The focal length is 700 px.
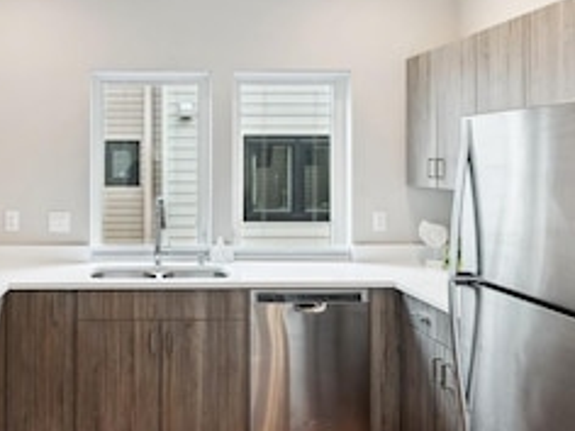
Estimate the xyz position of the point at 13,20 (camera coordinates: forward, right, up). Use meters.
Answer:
(3.64, -1.54, 1.10)

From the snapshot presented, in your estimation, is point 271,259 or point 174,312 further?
point 271,259

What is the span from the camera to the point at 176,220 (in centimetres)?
403

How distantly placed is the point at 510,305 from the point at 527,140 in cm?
48

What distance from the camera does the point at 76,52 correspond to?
147 inches

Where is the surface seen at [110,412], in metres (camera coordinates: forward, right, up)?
(3.30, -0.86, -0.95)

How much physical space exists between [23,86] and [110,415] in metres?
1.84

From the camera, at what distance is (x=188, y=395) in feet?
11.1

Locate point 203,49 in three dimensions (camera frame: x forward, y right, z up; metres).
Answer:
(3.89, -0.49, 0.95)

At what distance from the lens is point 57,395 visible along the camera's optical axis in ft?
10.6

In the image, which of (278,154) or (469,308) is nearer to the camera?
(469,308)

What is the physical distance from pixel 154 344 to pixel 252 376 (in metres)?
0.49

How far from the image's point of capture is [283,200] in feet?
13.7

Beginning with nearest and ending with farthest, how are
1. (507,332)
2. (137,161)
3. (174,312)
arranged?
(507,332), (174,312), (137,161)

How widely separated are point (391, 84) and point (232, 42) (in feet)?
3.08

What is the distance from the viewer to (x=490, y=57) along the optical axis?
10.6 ft

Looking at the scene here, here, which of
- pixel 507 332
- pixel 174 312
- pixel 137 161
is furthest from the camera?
pixel 137 161

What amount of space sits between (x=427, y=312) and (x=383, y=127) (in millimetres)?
1278

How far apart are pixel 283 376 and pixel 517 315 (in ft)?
5.13

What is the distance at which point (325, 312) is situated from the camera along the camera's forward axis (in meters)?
3.49

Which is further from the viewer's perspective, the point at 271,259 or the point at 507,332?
the point at 271,259

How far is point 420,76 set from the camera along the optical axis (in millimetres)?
3938

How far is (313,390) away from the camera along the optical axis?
3.50 meters
